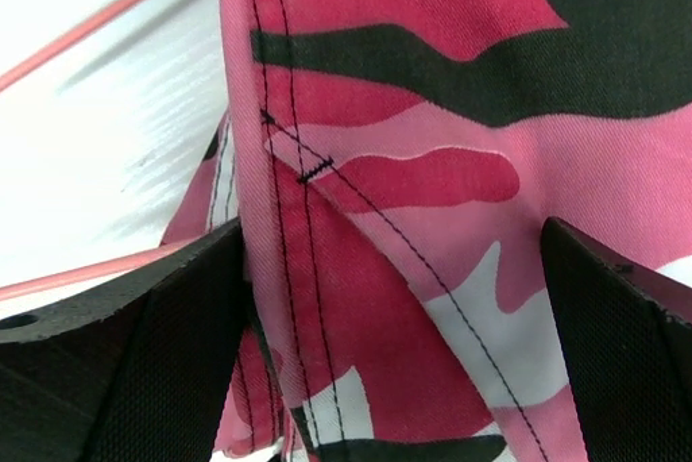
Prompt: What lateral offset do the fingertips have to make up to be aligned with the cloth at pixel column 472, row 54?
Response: Approximately 2.0 cm to the right.

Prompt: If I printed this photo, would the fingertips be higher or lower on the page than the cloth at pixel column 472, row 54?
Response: In the photo, the fingertips appear lower than the cloth at pixel column 472, row 54.

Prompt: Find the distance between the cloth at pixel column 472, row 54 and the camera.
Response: I'd estimate 14.0 cm.

